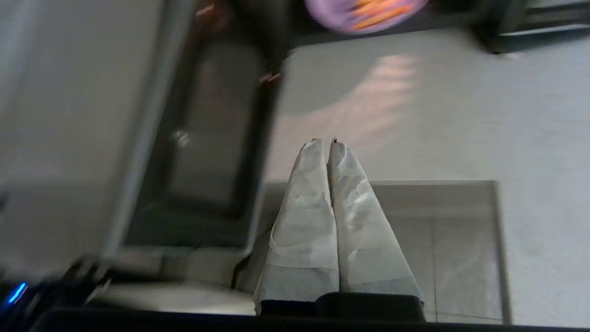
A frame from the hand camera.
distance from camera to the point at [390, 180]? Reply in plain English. 18.8 inches.
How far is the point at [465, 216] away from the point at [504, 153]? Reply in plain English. I'd say 4.3 inches.
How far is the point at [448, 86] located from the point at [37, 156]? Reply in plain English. approx 37.8 inches
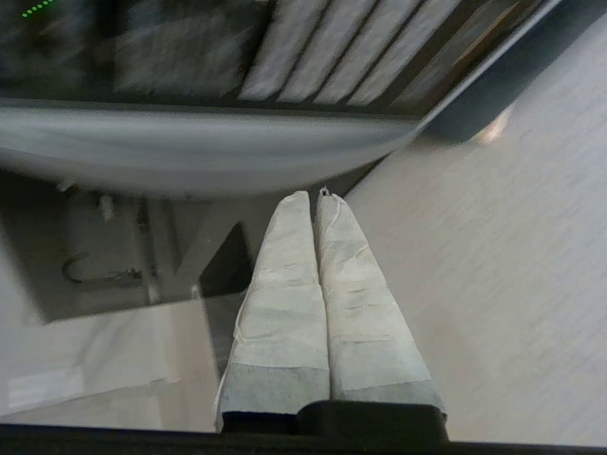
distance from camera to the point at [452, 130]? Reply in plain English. 10.6 inches.
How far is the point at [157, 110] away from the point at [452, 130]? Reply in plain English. I'd say 7.3 inches.
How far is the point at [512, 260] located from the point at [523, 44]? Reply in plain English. approx 4.5 inches
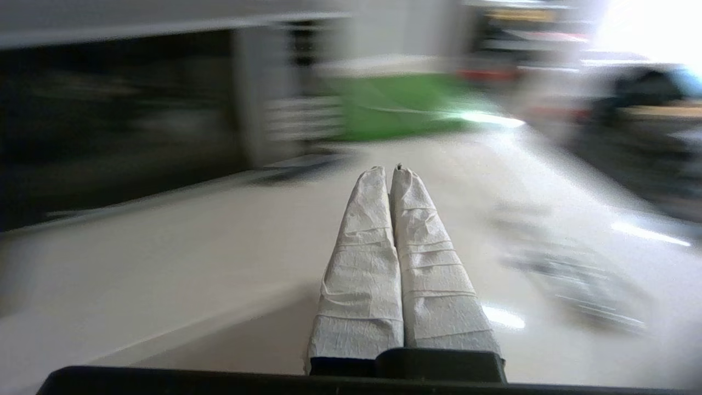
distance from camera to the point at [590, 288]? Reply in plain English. 19.9 inches.
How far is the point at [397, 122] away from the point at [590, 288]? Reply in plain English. I'd say 19.4 inches.
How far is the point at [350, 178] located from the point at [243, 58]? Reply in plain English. approx 11.3 inches
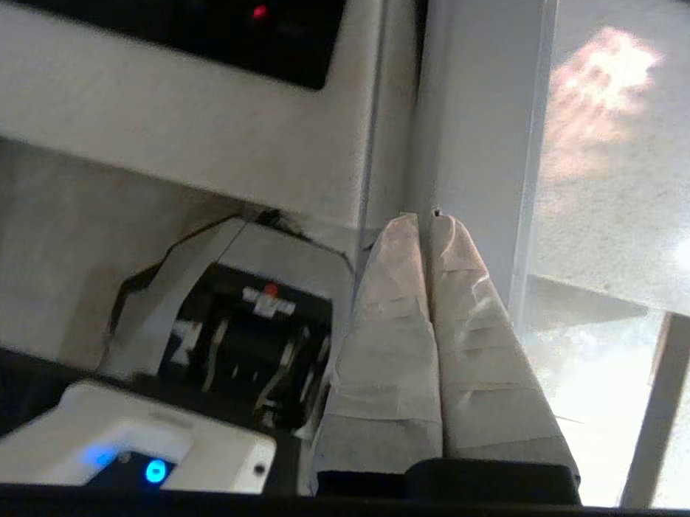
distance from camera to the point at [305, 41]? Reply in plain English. 14.7 inches.
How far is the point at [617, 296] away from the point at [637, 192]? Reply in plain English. I'd say 3.7 inches.
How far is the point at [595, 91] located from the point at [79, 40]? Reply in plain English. approx 16.3 inches
